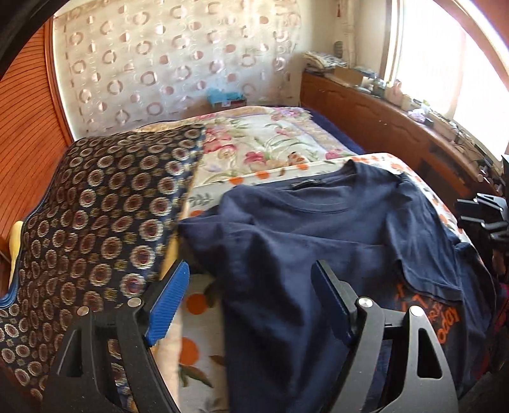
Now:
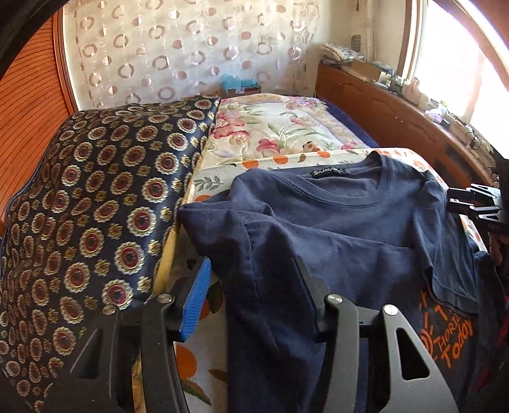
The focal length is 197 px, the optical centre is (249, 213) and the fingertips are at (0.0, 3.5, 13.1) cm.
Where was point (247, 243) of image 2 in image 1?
[234, 248]
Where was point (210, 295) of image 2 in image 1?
[209, 293]
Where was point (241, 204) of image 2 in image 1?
[229, 216]
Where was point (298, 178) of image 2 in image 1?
[278, 191]
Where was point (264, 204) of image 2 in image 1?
[249, 216]
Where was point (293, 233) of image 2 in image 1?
[273, 238]
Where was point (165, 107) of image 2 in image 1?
[160, 137]
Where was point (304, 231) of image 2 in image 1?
[283, 237]
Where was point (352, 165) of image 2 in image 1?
[329, 175]
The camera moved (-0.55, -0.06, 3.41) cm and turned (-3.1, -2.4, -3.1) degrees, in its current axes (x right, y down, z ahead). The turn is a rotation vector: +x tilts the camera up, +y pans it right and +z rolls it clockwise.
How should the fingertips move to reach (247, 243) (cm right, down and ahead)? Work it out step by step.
In image 1: (234, 248)
Lens distortion: small
With the camera's turn undone = (234, 248) rotated by (3.1, 2.4, 3.1) degrees = (241, 236)
Shift in y = 236 - 243 = -7 px, too small to triangulate
Depth by eye ≈ 12.6 cm
Right of the camera = (x - centre x) * depth / focal length = (247 - 249) * 12.6 / 197 = -0.1 cm
Down from the camera = (y - centre y) * depth / focal length = (243 - 213) * 12.6 / 197 = 1.9 cm
From the fingertips = (right, down, depth) - fingertips = (-0.1, 1.9, 12.6) - (0.0, 3.5, 13.1) = (-0.1, -1.6, -0.5) cm
Between the fingers? maybe
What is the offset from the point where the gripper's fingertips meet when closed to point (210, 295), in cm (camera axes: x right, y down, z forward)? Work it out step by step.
In image 1: (209, 293)
Lens distortion: small
With the camera's turn undone = (209, 293) rotated by (3.1, 2.4, 3.1) degrees = (214, 278)
Shift in y = 278 - 295 = -17 px
Pixels from centre = 278 - 213 = 65 px
Depth = (focal length * move down - pixels from centre * move ahead) / shift = (197 * (-0.06) - 65 * 3.41) / (-17) = (-11.82 - 221.65) / (-17) = -233.47 / (-17) = 13.7 cm
Right of the camera ≈ -3.0 cm
Down from the camera ≈ 6.2 cm
From the fingertips = (right, down, depth) - fingertips = (-3.0, 6.2, 13.7) - (0.0, 3.5, 13.1) = (-3.0, 2.7, 0.6) cm
Between the fingers? no
